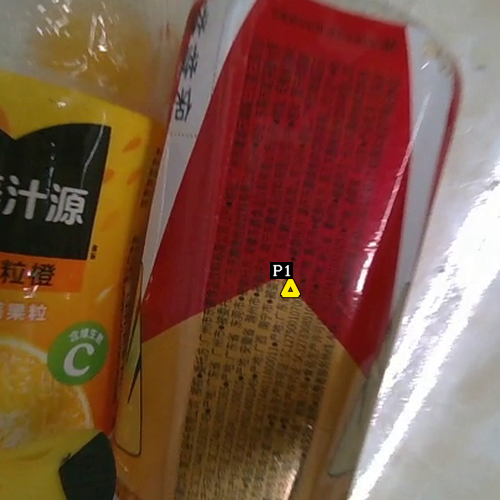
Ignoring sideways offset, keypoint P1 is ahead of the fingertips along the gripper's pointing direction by twenty-two millimetres.
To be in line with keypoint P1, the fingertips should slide four millimetres to the left.
